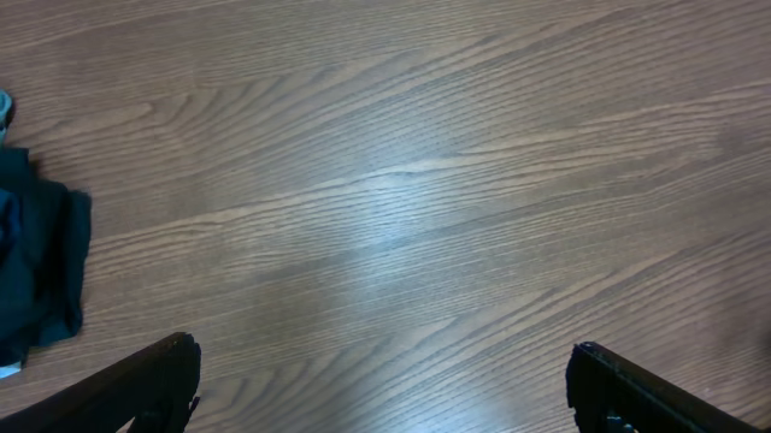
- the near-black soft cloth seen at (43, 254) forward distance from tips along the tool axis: 199 millimeters
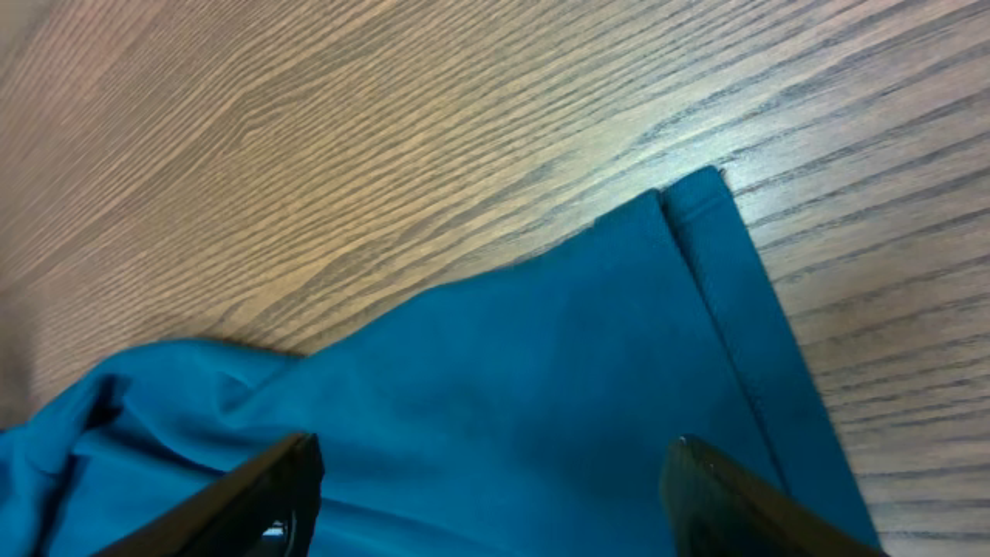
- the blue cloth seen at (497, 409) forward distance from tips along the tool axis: 88 millimeters
